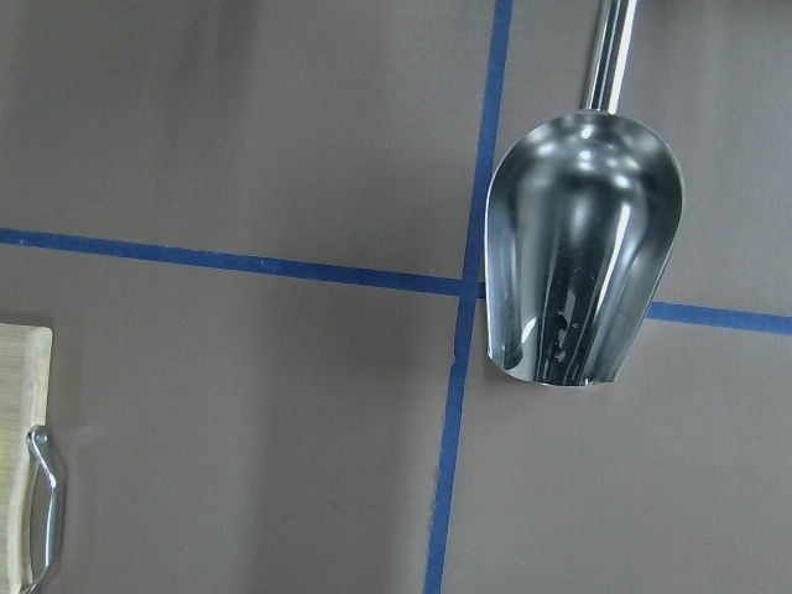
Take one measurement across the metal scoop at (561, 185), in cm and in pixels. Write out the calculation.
True size ≈ 9.3 cm
Endpoints: (497, 171), (679, 212)
Apparent size = sqrt((679 - 497)^2 + (212 - 171)^2) = 187 px
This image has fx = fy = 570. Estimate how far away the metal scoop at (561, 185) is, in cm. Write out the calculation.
Distance from the camera = focal length * true size / apparent size = 570 * 9.3 / 187 = 28.3 cm
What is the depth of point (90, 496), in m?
0.362
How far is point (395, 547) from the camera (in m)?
0.341
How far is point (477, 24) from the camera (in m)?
0.339
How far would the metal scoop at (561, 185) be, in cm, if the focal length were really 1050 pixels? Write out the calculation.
Distance from the camera = focal length * true size / apparent size = 1050 * 9.3 / 187 = 52.2 cm
